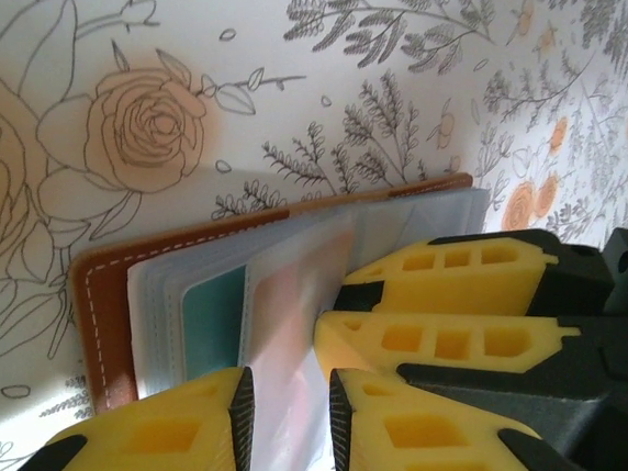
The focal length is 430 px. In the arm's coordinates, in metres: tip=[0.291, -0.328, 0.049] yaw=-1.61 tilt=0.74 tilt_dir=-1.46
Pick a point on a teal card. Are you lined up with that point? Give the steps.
Teal card: pixel (212, 324)
Spot straight below the gripper: (245, 353)
Error right in the picture ~ -0.005 m
Error up in the picture ~ 0.009 m
Picture right, in the arm's axes = (cos(yaw), sin(yaw)) = (cos(-1.61), sin(-1.61)) = (-0.039, -0.999)
Picture up, in the arm's axes = (-sin(yaw), cos(yaw)) = (0.999, -0.039)
Move = error right * picture right + error up * picture up = -0.005 * (-0.039, -0.999) + 0.009 * (0.999, -0.039) = (0.009, 0.005) m
Goal = tip + move = (0.291, -0.328) + (0.009, 0.005) = (0.300, -0.323) m
Length of the move = sqrt(0.009**2 + 0.005**2) = 0.010 m
Lined up (within 0.02 m)? 0.010 < 0.02, so yes
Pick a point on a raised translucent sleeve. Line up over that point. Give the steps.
Raised translucent sleeve: pixel (296, 296)
Spot straight below the gripper: (245, 353)
Error right in the picture ~ 0.021 m
Error up in the picture ~ 0.007 m
Picture right, in the arm's axes = (cos(yaw), sin(yaw)) = (cos(-1.61), sin(-1.61)) = (-0.039, -0.999)
Picture up, in the arm's axes = (-sin(yaw), cos(yaw)) = (0.999, -0.039)
Move = error right * picture right + error up * picture up = 0.021 * (-0.039, -0.999) + 0.007 * (0.999, -0.039) = (0.006, -0.021) m
Goal = tip + move = (0.291, -0.328) + (0.006, -0.021) = (0.297, -0.349) m
Length of the move = sqrt(0.006**2 + (-0.021)**2) = 0.022 m
Already lined up (within 0.02 m)? 0.022 >= 0.02, so no
